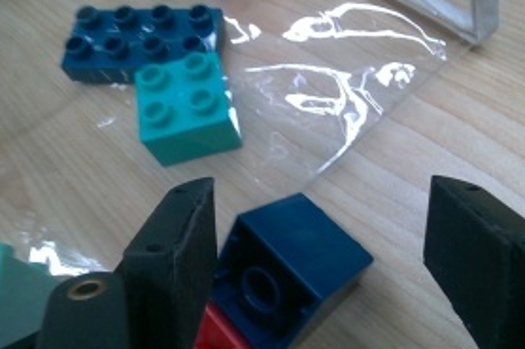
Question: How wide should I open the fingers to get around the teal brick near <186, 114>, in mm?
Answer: 31 millimeters.

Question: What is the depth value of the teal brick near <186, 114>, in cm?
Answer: 13.9 centimeters.

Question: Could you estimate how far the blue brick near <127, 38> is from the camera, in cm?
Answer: 16.7 centimeters.

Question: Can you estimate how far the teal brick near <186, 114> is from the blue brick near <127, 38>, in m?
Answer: 0.055 meters.

